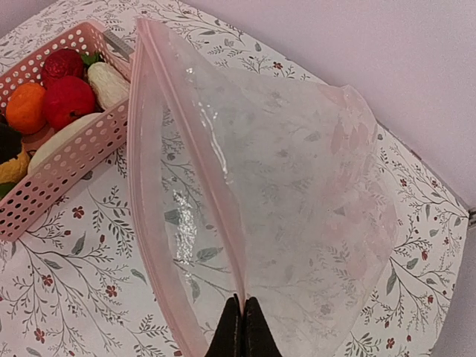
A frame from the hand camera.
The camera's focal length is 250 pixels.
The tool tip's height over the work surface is 186 millimeters.
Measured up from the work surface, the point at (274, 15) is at 59 millimeters.
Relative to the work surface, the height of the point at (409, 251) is 0 millimeters.
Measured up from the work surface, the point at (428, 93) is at 103 millimeters.
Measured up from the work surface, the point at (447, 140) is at 60 millimeters.
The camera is 291 millimeters above the work surface.
